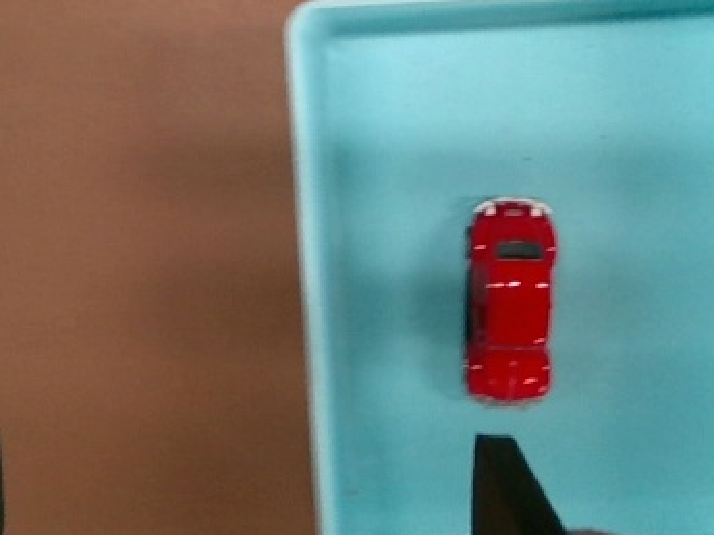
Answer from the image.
Measuring sideways from the toy, which edge of the frame, left or right, could a ruler reach only in the longest distance?
Left.
After a left-right mirror of this image, would the toy sit in the left or right half?
Left.
